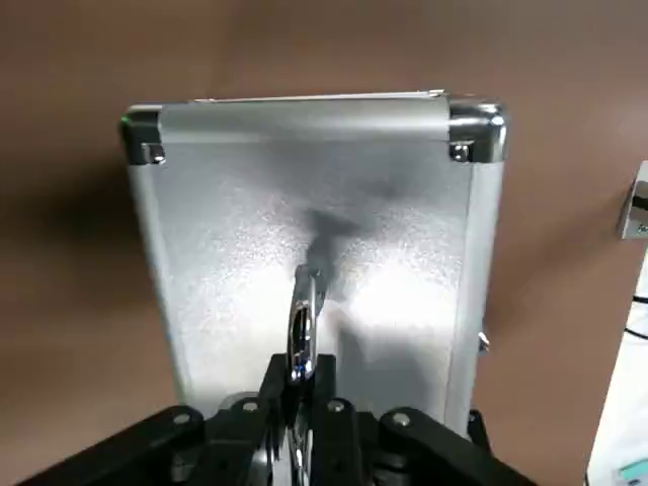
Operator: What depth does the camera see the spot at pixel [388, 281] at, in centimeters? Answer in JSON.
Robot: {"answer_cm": 19.2}
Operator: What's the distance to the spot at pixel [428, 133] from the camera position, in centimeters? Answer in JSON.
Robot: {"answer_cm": 16.5}
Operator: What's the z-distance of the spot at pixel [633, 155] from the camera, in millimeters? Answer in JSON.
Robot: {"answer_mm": 361}
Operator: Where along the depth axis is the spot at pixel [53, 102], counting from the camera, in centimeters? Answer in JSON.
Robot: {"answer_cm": 28.8}
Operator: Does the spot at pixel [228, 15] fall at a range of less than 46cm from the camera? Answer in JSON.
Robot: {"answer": true}
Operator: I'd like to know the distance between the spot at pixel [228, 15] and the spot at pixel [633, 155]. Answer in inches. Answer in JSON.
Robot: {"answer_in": 14.7}
